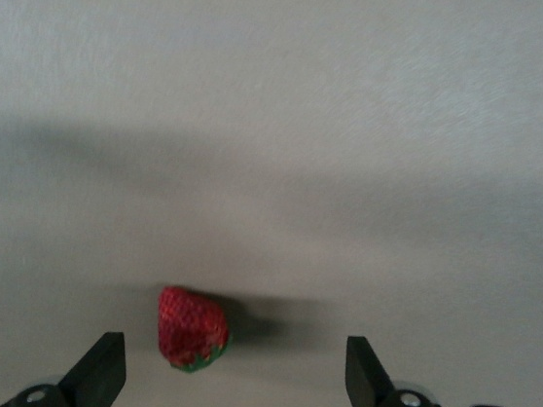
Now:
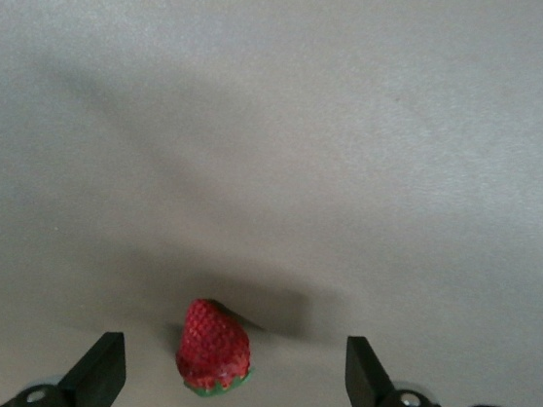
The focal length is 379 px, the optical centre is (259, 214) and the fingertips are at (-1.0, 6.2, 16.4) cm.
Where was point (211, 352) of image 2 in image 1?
[183, 329]
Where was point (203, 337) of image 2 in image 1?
[174, 318]
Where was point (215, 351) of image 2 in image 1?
[187, 328]
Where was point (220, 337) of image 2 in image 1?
[189, 314]
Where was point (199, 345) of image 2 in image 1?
[171, 326]
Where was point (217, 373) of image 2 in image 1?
[194, 346]
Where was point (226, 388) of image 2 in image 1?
[206, 359]
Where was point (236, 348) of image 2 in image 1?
[206, 319]
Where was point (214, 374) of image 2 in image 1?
[191, 348]
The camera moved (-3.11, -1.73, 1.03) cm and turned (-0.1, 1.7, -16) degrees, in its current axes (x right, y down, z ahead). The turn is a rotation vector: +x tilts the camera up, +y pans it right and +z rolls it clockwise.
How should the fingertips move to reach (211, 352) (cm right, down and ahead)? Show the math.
In image 1: (183, 329)
Lens distortion: small
Without the rotation = (183, 329) rotated by (0.1, -1.7, 16) degrees = (142, 302)
Shift in x = 142 - 211 = -69 px
Pixels from centre = 142 - 259 = -117 px
Depth = (focal length · move right - pixels from centre · move ahead) / shift = (379 · (-3.11) - (-117) · 1.03) / (-69) = (-1178.69 - (-120.51)) / (-69) = -1058.18 / (-69) = 15.3 cm
Right of the camera = (x - centre x) · depth / focal length = (211 - 259) · 15.3 / 379 = -1.9 cm
Down from the camera = (y - centre y) · depth / focal length = (352 - 214) · 15.3 / 379 = 5.6 cm
Offset = (right, down, depth) - fingertips = (-1.9, 5.6, 15.3) - (-1.0, 6.2, 16.4) = (-0.9, -0.6, -1.1) cm
Between the fingers? yes
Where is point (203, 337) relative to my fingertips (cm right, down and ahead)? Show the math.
In image 1: (174, 318)
Lens distortion: small
Without the rotation = (174, 318) rotated by (0.1, -1.7, 16) degrees = (137, 289)
Shift in x = 137 - 203 = -66 px
Pixels from centre = 137 - 259 = -122 px
Depth = (focal length · move right - pixels from centre · move ahead) / shift = (379 · (-3.11) - (-122) · 1.03) / (-66) = (-1178.69 - (-125.66)) / (-66) = -1053.03 / (-66) = 16.0 cm
Right of the camera = (x - centre x) · depth / focal length = (203 - 259) · 16.0 / 379 = -2.4 cm
Down from the camera = (y - centre y) · depth / focal length = (337 - 214) · 16.0 / 379 = 5.2 cm
Offset = (right, down, depth) - fingertips = (-2.4, 5.2, 16.0) - (-1.0, 6.2, 16.4) = (-1.4, -1.0, -0.4) cm
Between the fingers? maybe
